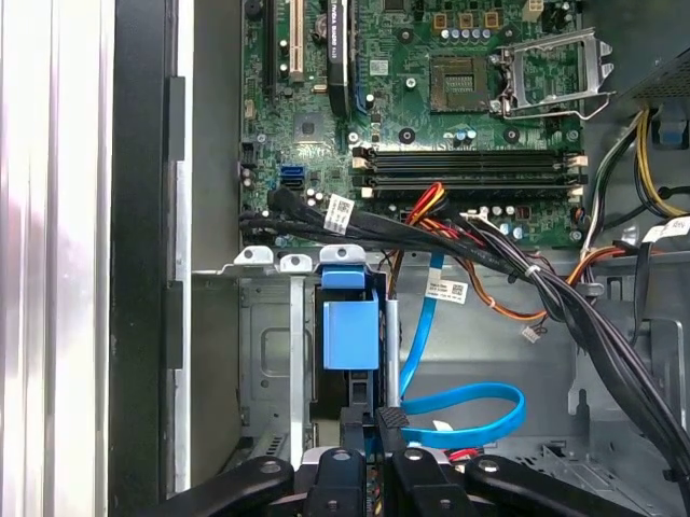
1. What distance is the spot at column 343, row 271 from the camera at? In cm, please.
Approximately 16.3 cm
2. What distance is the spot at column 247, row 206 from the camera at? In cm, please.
Approximately 30.3 cm
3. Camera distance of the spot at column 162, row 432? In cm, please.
Approximately 15.0 cm
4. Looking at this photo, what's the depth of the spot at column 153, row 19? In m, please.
Approximately 0.153 m
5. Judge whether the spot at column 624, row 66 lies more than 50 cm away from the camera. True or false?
False
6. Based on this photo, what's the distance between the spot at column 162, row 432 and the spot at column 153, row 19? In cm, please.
Approximately 14.8 cm
